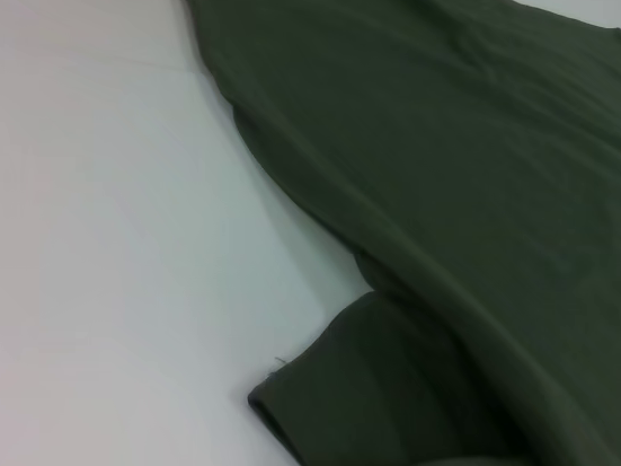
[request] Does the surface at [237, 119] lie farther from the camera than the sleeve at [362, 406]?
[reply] Yes.
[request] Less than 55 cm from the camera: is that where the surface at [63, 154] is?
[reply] Yes.
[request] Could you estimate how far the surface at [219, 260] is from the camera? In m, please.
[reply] It's roughly 0.273 m from the lens.
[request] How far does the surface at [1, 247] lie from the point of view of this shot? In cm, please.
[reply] The depth is 23.9 cm.
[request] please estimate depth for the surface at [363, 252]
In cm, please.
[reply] I'd estimate 30.7 cm.
